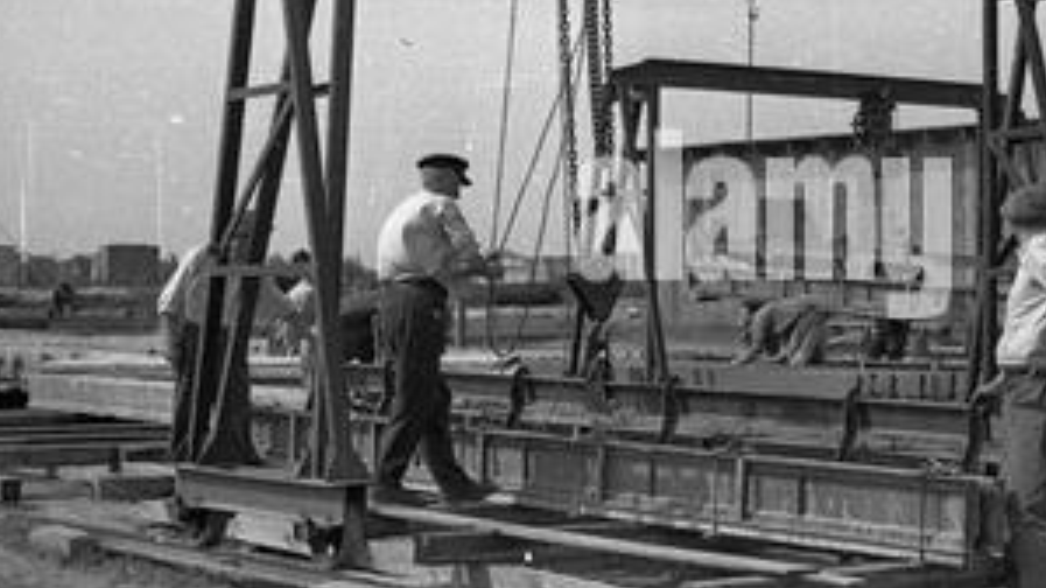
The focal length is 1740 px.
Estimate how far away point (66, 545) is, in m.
9.023
